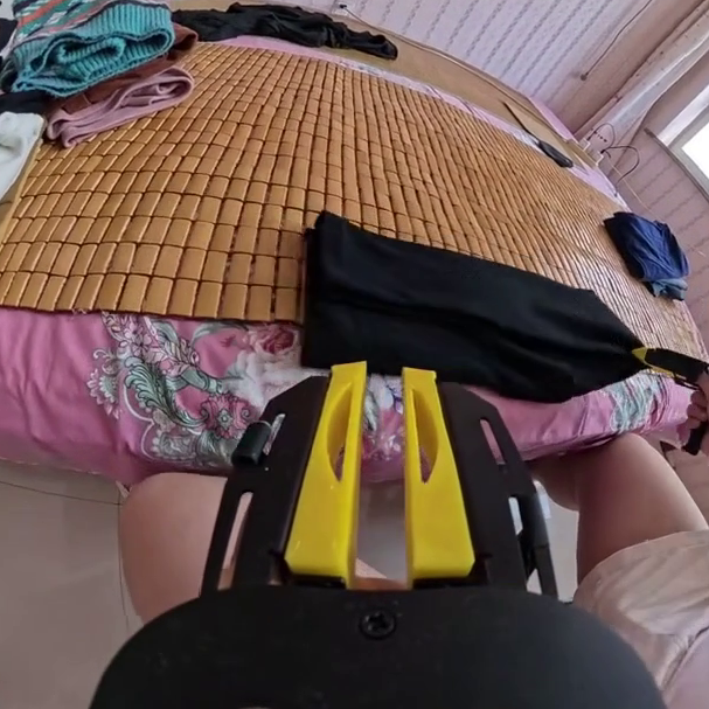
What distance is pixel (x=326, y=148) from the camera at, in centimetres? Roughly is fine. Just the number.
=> 52
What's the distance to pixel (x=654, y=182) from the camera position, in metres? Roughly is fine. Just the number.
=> 1.41
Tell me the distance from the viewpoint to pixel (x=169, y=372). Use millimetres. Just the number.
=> 288
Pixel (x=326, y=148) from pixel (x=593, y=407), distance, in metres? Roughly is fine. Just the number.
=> 0.65
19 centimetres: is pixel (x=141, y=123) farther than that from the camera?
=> yes
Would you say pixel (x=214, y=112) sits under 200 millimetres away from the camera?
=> no
